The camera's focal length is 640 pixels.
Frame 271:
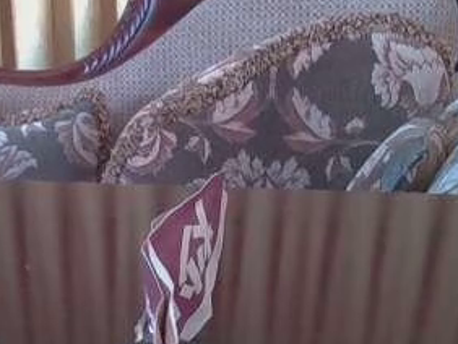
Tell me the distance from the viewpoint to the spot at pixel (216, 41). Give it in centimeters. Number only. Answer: 155
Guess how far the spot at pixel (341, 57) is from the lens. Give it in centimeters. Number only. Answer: 137
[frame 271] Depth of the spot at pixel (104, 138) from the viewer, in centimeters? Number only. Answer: 145
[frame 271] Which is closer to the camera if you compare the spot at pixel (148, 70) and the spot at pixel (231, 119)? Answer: spot at pixel (231, 119)
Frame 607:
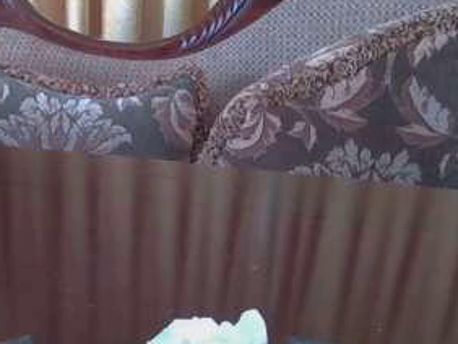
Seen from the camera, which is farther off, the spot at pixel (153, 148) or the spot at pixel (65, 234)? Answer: spot at pixel (153, 148)
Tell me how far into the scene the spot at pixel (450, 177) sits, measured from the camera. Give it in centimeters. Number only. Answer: 131
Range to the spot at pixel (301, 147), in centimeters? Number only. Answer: 133
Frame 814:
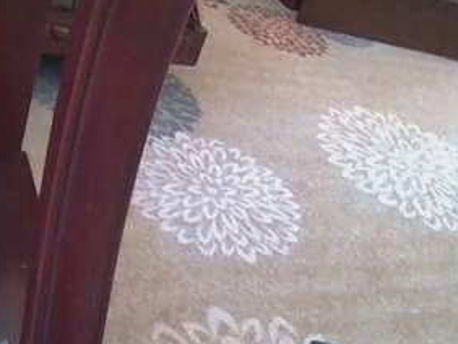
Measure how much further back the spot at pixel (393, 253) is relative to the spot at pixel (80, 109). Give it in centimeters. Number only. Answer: 70
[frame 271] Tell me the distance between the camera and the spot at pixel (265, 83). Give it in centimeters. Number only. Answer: 138
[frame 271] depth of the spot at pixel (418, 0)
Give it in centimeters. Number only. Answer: 155
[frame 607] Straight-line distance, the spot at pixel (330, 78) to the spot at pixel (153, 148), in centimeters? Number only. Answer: 39
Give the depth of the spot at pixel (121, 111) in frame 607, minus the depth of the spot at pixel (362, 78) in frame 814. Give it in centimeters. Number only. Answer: -30
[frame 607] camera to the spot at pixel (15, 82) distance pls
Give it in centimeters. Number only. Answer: 141
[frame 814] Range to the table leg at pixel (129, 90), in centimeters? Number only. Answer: 43
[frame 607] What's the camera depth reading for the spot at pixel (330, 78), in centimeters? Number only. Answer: 135
